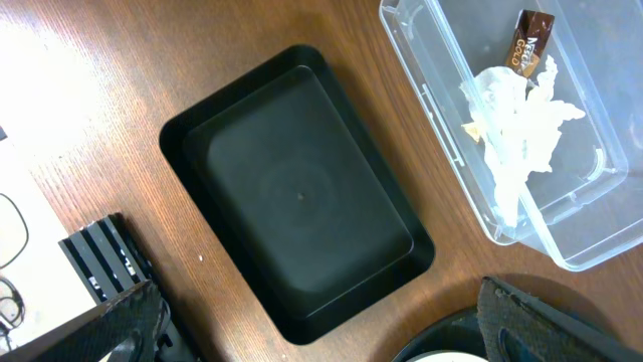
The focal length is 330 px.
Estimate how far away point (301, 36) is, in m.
0.36
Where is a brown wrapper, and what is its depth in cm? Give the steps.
Location: (534, 24)
Edge pixels: (512, 38), (544, 47)
Apparent span = sqrt((544 - 512)^2 + (47 - 38)^2) = 33 px
Physical span: about 3.4 cm
Distance = focal length * physical span / apparent span = 330 * 3.4 / 33 = 34.0 cm
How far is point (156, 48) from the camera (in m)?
0.35
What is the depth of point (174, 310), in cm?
36.4
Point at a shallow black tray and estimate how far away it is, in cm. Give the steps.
Location: (273, 156)
Edge pixels: (230, 84), (366, 306)
Apparent span = sqrt((366 - 230)^2 + (306 - 84)^2) = 260 px
Physical span: about 28.4 cm
Distance = focal length * physical span / apparent span = 330 * 28.4 / 260 = 36.0 cm
